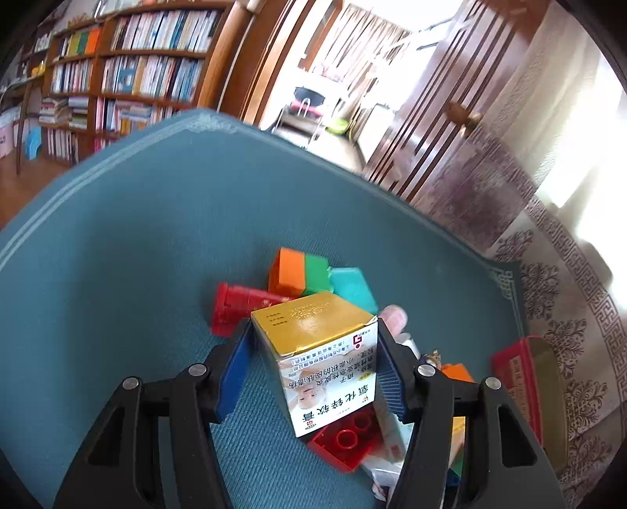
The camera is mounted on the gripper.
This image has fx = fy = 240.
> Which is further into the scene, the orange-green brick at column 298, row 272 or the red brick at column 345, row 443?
orange-green brick
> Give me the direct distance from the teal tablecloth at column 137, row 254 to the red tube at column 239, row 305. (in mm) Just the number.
103
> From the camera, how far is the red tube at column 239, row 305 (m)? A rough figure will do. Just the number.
0.14
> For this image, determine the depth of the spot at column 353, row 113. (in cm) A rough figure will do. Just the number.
376
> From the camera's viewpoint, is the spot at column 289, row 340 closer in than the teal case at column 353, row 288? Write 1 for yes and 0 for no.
1
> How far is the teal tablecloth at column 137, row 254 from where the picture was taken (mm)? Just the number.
157
